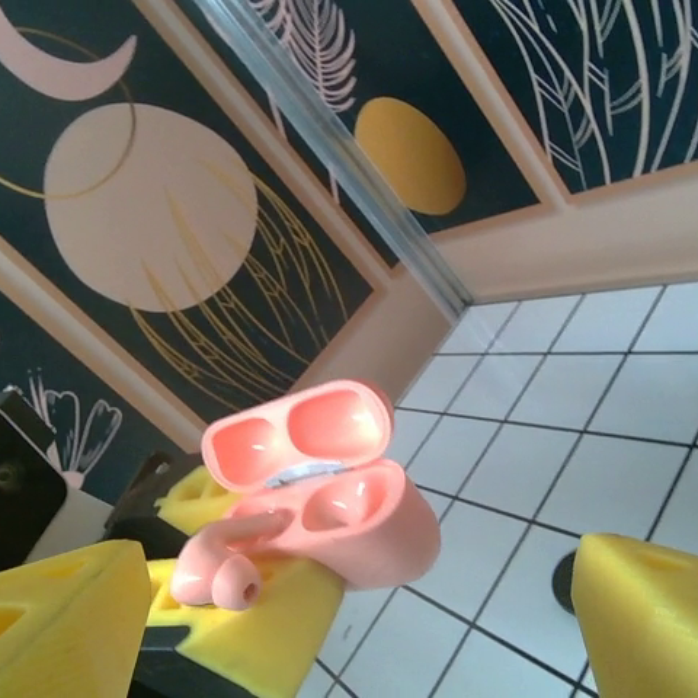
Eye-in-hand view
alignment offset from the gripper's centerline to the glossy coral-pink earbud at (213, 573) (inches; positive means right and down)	-1.3, 1.1
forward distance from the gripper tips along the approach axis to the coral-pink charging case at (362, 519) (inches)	1.5
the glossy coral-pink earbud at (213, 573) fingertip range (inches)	2.0
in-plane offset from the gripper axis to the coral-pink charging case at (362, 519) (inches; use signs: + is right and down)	0.1, 1.0
